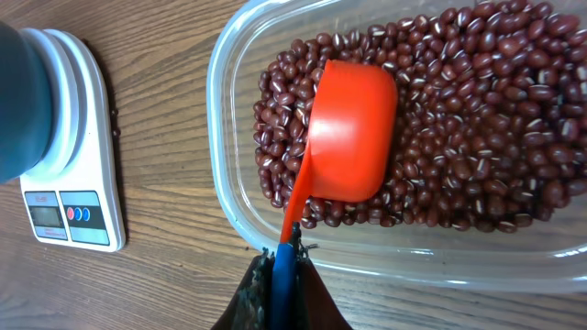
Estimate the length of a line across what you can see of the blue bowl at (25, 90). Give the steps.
True size ≈ 10.9 cm
Edge pixels: (26, 42), (26, 170)
Size in the image = 170 − 42 = 128 px
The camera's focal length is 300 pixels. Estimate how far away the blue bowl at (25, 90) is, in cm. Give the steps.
Depth = focal length × true size ÷ size in the image = 300 × 10.9 ÷ 128 = 25.5 cm
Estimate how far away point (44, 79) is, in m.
0.251
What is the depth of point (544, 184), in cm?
11.0
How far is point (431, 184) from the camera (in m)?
0.130
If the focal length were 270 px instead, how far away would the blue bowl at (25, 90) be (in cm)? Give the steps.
Depth = focal length × true size ÷ size in the image = 270 × 10.9 ÷ 128 = 23.0 cm
